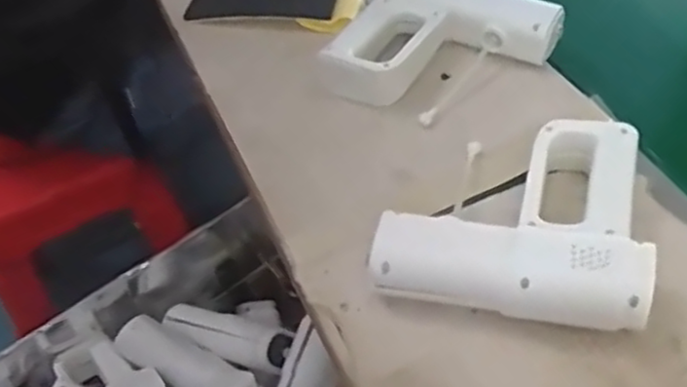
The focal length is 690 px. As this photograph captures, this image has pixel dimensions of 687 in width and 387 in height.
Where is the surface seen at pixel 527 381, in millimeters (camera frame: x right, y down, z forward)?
(139, 142, 526)

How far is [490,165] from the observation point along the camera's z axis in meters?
0.654

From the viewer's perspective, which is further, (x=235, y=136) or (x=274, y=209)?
(x=235, y=136)

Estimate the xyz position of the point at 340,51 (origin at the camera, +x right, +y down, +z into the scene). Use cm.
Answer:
(-0.3, -14.5, 70.6)

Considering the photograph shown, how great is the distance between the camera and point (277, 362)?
93.0 centimetres

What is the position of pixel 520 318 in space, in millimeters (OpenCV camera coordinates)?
(138, 97, 541)

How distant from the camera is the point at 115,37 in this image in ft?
3.250

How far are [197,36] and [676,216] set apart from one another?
1.843ft

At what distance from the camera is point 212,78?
0.778 m

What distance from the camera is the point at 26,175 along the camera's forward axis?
964 mm

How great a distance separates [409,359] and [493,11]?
376mm

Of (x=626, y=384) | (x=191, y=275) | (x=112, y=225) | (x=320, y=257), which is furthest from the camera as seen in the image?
(x=112, y=225)

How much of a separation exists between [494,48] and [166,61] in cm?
40.6

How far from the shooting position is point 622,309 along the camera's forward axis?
0.500 metres

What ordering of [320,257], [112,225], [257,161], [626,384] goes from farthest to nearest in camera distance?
[112,225]
[257,161]
[320,257]
[626,384]

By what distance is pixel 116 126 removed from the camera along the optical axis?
1.029 meters

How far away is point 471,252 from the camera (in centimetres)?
53.6

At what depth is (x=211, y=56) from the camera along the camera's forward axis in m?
0.803

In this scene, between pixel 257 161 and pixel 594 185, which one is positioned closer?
pixel 594 185

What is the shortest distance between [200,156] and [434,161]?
2.813ft

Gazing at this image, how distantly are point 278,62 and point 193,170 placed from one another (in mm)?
749

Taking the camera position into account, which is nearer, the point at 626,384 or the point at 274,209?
the point at 626,384

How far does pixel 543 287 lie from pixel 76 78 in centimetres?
80.6
